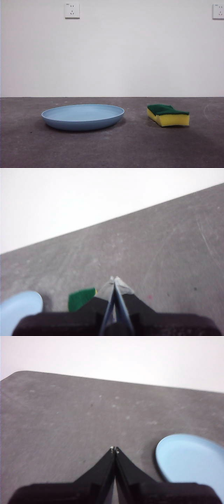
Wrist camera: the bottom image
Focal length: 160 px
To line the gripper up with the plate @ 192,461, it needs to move 18.0 centimeters right.
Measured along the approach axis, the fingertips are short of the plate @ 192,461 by 19.9 centimeters.
